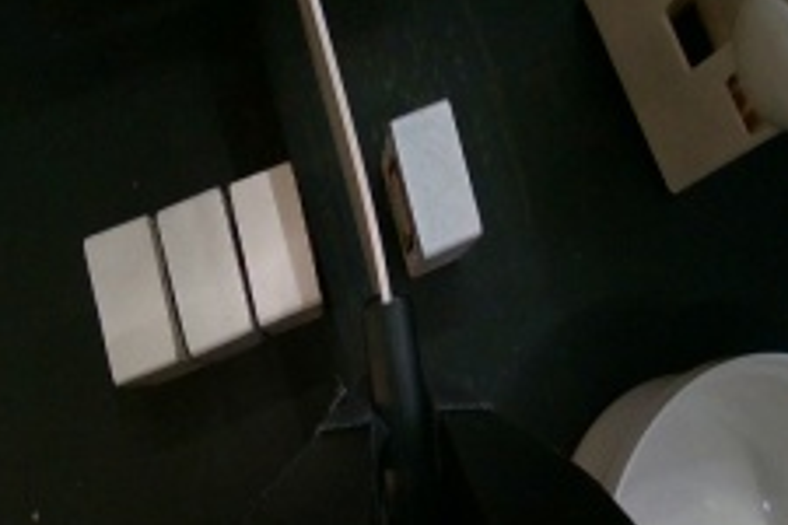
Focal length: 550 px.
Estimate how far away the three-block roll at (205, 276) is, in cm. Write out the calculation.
Physical size ≈ 7.2 cm
Endpoints: (99, 315), (306, 240)
Apparent size = √((306 − 99)² + (315 − 240)²) = 220 px
Distance = focal length × physical size ÷ apparent size = 550 × 7.2 ÷ 220 = 18.0 cm
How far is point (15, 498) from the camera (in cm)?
21.1
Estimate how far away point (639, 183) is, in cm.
24.8
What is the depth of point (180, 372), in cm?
21.2
